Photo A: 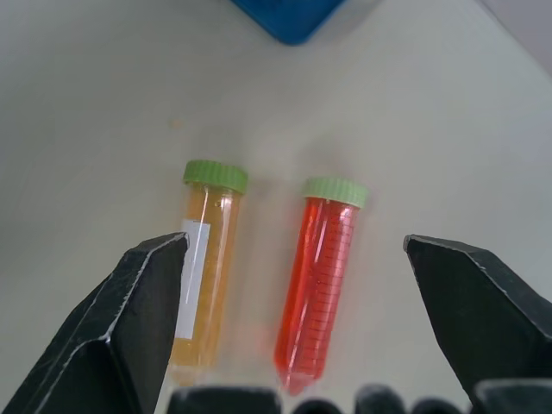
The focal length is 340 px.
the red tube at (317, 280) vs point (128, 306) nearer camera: Point (128, 306)
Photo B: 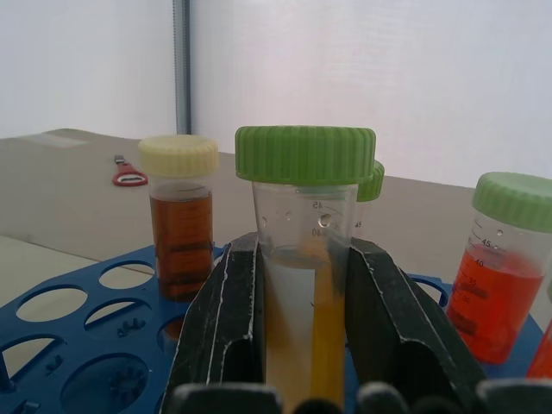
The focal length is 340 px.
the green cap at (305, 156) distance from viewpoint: 0.067 m
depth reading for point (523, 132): 0.680 m
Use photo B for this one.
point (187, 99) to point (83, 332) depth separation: 0.739 m
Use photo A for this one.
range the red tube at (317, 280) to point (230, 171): 0.074 m
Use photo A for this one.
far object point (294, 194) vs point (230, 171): Point (294, 194)
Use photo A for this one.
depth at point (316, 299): 0.181 m
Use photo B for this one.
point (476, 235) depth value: 0.136 m
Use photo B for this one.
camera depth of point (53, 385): 0.107 m
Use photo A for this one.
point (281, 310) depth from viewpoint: 0.198 m
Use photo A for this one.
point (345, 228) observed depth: 0.185 m
